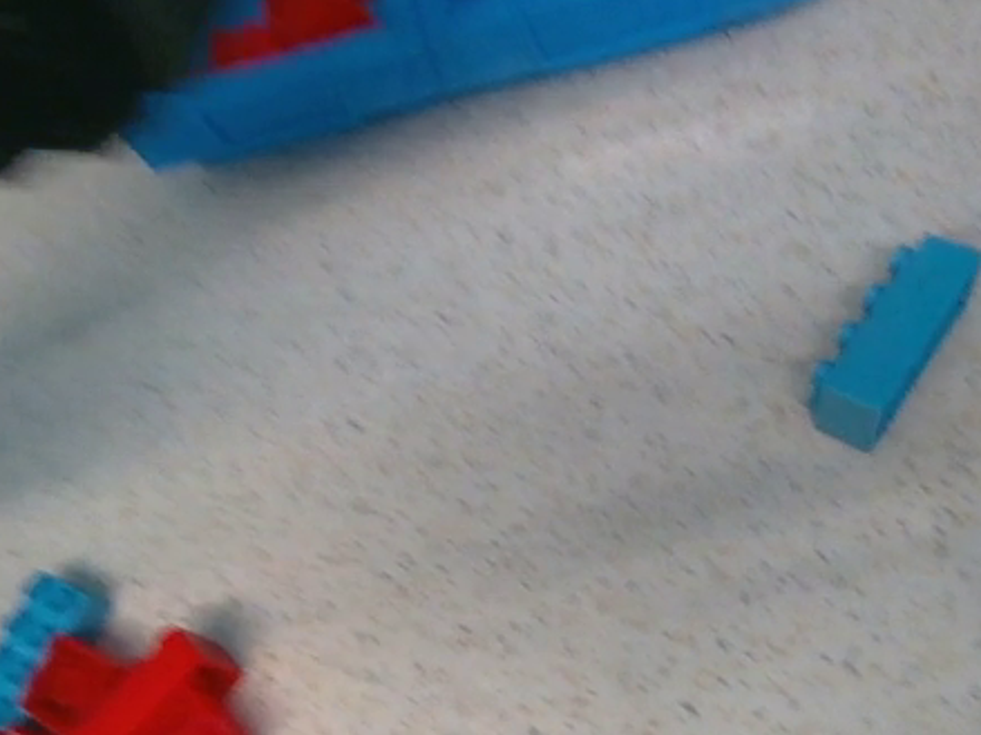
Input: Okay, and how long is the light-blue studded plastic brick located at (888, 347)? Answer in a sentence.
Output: Judging from the image, the light-blue studded plastic brick located at (888, 347) is about 71 mm long.
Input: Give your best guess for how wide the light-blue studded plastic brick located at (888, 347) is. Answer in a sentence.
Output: To grasp the light-blue studded plastic brick located at (888, 347), the gripper must open about 23 mm.
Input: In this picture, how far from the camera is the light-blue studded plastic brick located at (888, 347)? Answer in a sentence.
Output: The camera is separated from the light-blue studded plastic brick located at (888, 347) by 270 mm.
